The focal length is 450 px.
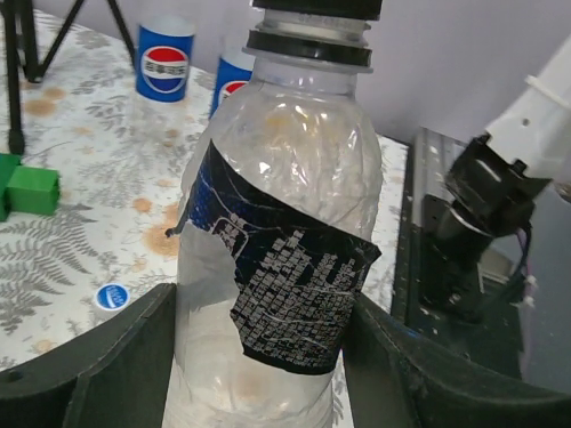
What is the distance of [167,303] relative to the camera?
127 mm

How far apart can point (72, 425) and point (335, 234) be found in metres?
0.065

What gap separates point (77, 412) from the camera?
6.5cm

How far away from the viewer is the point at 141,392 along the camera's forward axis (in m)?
0.100

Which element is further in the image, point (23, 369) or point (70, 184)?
point (70, 184)

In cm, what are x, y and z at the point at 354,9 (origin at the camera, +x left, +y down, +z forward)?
(-1.5, -4.3, 9.8)

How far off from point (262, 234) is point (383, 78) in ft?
2.263

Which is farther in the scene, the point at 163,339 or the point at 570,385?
the point at 570,385

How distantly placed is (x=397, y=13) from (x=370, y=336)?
0.667 meters

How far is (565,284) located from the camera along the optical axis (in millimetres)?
576

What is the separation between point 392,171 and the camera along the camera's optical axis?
658mm

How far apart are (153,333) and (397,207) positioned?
0.519 metres

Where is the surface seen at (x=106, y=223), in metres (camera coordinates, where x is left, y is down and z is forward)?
(0.179, 0.009, 0.439)

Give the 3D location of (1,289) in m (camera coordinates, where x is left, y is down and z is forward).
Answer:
(0.236, 0.062, 0.355)

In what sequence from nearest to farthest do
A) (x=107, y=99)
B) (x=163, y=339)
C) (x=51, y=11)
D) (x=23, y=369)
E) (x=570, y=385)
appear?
(x=23, y=369)
(x=163, y=339)
(x=570, y=385)
(x=107, y=99)
(x=51, y=11)

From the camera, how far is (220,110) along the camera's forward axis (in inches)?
4.38

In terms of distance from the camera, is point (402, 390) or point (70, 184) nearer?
point (402, 390)

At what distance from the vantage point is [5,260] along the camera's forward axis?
1.230 ft

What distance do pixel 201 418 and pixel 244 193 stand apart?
0.236ft

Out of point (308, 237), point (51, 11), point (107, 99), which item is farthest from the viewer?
point (51, 11)

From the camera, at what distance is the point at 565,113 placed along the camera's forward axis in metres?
0.399

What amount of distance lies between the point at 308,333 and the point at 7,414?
0.076m

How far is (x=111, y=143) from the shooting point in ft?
1.746
